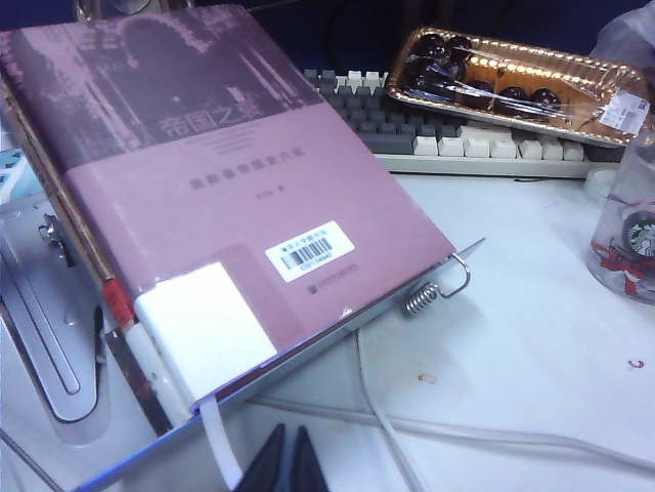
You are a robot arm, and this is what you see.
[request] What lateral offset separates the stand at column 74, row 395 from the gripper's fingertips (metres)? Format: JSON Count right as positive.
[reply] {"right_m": -0.125}
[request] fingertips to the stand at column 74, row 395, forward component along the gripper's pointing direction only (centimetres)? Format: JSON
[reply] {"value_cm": 10.6}
